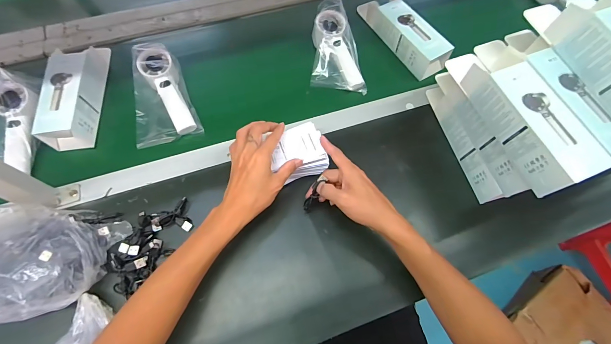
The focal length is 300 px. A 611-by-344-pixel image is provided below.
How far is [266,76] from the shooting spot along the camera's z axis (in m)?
0.77

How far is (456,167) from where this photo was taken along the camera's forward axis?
54.0cm

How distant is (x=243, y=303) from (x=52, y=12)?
1.47 meters

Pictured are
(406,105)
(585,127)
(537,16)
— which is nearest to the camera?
(585,127)

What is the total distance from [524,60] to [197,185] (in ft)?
1.67

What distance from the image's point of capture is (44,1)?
114.7cm

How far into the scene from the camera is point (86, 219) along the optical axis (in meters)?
0.45

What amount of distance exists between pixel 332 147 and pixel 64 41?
2.000 ft

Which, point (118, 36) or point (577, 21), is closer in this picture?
point (577, 21)

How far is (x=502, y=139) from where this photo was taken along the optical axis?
0.41 meters

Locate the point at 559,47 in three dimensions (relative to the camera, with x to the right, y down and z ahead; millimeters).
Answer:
(332, -163, 394)

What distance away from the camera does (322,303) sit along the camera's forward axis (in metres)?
0.44

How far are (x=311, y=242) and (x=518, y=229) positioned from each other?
1051 millimetres

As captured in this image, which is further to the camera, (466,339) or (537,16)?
(537,16)

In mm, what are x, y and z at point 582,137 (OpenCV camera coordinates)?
(321, -40, 350)

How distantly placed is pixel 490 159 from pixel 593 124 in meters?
0.12

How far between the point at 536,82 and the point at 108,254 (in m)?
0.62

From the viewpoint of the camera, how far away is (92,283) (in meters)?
0.41

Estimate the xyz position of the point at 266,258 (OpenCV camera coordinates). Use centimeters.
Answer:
(-6.0, 13.1, 45.7)

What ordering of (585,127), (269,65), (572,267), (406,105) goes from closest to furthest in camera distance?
(585,127) < (406,105) < (269,65) < (572,267)

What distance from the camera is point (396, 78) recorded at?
72.4cm

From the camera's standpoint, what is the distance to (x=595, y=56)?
361 mm

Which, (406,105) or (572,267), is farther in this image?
(572,267)
